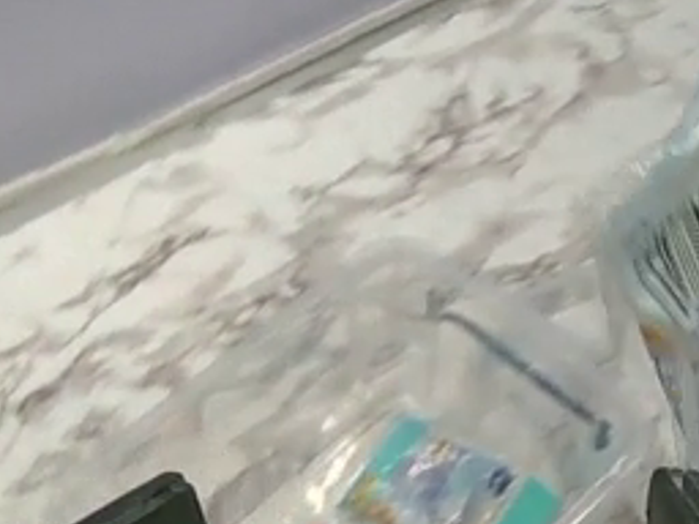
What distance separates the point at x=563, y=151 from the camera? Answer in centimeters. 72.0 centimeters or so.
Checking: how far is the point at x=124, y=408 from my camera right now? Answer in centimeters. Looks like 60.4 centimeters.
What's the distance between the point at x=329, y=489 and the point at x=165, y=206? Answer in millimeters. approx 231 millimeters
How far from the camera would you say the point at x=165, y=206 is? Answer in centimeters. Close to 70.0 centimeters.
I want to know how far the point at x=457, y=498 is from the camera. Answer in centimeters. 51.5 centimeters, roughly.
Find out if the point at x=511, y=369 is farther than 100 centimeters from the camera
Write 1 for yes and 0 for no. 0
